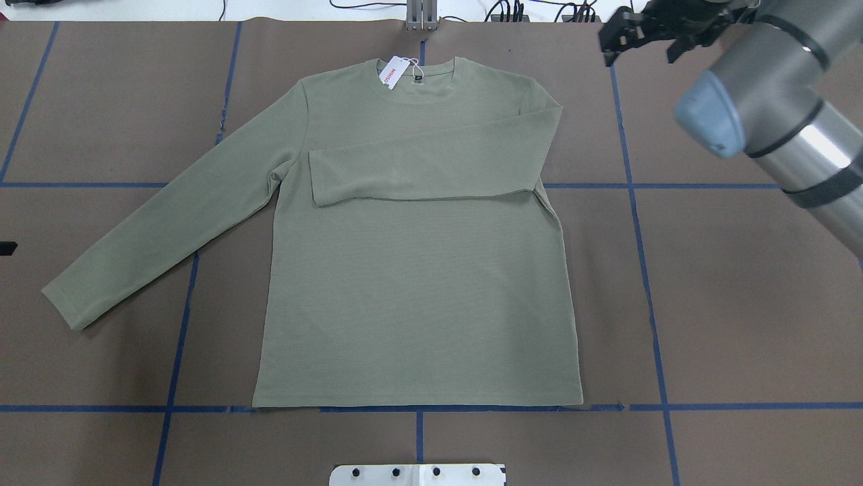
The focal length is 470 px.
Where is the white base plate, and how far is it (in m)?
(377, 474), 0.709 m
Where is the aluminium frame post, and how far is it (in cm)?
(422, 15), 99.0 cm
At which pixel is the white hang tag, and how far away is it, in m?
(395, 69), 0.984 m
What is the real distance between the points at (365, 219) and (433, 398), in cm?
33.7
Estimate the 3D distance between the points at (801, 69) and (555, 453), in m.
0.594
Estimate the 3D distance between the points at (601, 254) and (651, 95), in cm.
37.9
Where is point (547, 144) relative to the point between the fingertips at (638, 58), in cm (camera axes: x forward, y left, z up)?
24.8, 6.8, -7.0
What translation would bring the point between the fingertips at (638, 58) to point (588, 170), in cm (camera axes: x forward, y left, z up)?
24.3, -1.0, -12.2
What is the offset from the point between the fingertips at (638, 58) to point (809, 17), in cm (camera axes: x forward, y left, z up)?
-27.5, -2.4, -7.3
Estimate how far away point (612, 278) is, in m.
0.838
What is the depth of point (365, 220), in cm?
86.6
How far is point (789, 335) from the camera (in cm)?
80.7
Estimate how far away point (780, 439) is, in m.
0.747
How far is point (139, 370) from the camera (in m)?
0.771
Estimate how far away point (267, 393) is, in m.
0.753
